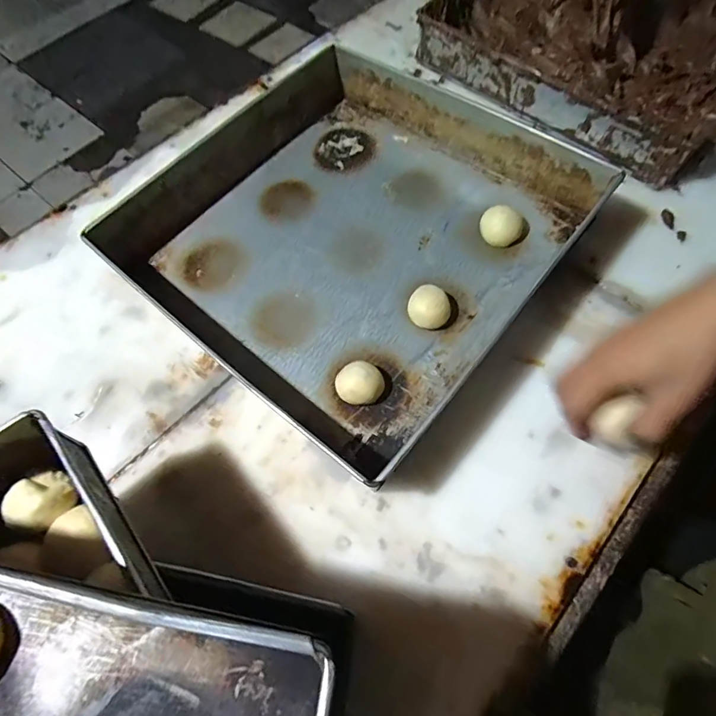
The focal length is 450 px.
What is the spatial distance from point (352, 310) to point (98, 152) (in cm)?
232.8

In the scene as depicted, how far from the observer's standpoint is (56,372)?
0.483 metres

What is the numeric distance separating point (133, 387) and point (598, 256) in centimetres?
54.1

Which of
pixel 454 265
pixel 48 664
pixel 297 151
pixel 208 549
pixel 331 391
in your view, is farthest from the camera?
pixel 297 151

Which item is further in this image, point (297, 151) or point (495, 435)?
point (297, 151)

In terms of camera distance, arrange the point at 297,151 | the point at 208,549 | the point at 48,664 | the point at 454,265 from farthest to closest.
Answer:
the point at 297,151 > the point at 454,265 > the point at 208,549 > the point at 48,664

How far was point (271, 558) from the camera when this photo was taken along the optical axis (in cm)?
39.4

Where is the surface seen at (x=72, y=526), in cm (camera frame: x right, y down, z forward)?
(-20.2, 11.9, 31.5)

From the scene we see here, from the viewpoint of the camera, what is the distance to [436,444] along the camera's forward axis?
422mm

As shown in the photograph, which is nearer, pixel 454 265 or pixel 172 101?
pixel 454 265

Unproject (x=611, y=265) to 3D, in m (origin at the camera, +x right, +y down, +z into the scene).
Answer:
(0.292, -0.107, 0.512)

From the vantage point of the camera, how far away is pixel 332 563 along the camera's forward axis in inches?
15.37

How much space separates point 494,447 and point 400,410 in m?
0.094

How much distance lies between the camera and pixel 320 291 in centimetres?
51.2

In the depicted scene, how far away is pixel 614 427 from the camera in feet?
1.089

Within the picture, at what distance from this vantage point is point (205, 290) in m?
0.520

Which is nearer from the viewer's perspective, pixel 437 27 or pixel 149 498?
pixel 149 498

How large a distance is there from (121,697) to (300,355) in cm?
30.9

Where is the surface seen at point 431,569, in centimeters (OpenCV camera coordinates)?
(6.3, 18.1, 38.1)

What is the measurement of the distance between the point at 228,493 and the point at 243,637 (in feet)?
0.784

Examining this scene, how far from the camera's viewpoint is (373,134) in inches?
24.47

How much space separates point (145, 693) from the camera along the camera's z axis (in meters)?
0.231

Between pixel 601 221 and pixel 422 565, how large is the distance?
0.444 m
